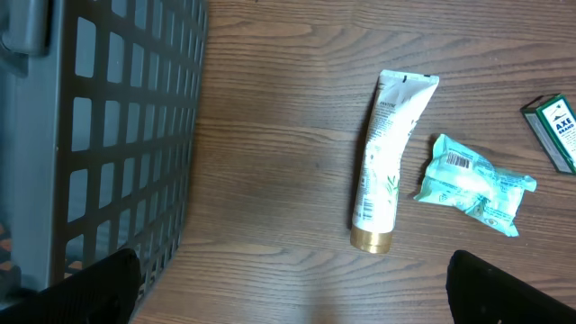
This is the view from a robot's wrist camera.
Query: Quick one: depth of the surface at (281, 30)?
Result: 13.8 inches
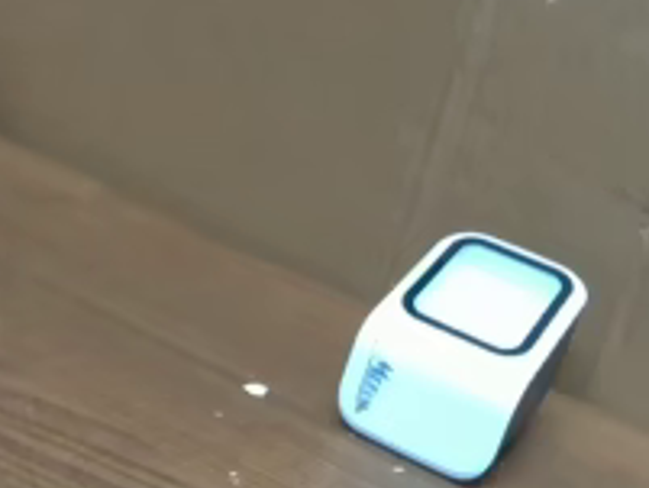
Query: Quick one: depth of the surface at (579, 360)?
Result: 25.4 inches
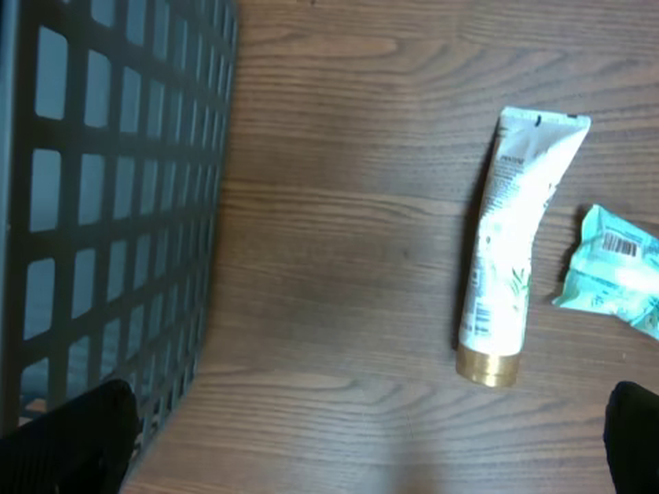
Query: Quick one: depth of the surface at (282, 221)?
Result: 14.9 inches
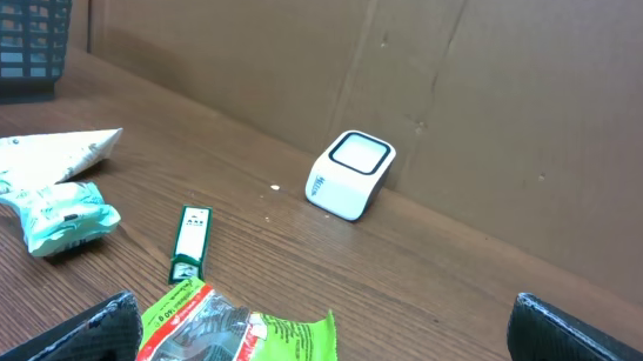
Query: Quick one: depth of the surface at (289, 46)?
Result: 27.1 inches
